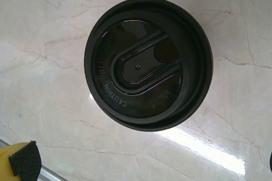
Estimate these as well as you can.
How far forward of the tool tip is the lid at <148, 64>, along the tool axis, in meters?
0.063 meters.
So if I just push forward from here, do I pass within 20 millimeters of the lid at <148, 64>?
Yes
